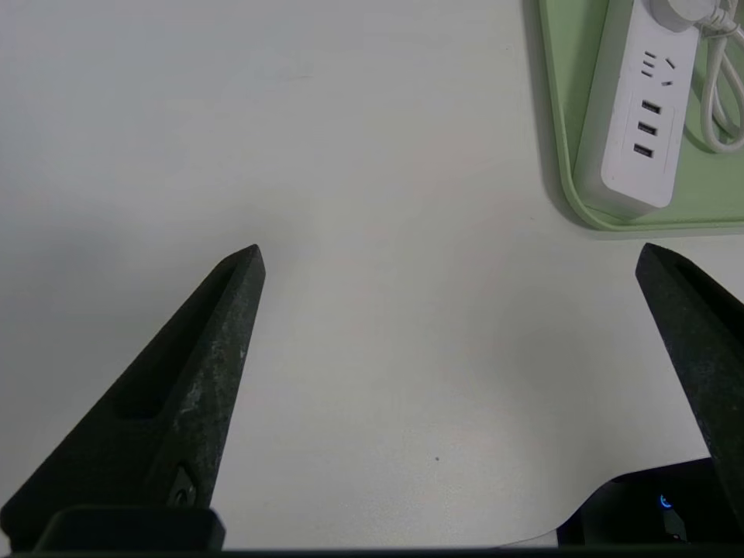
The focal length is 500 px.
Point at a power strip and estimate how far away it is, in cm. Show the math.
Position in the image: (642, 82)
Opposite edges: (589, 101), (684, 117)
Size in pixels = sqrt((684 - 589)^2 + (117 - 101)^2) = 96 px
Physical size ≈ 5.6 cm
Depth = focal length * physical size / size in pixels = 500 * 5.6 / 96 = 29.2 cm
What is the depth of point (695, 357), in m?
0.099
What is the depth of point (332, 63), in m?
0.281
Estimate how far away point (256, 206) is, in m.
0.261
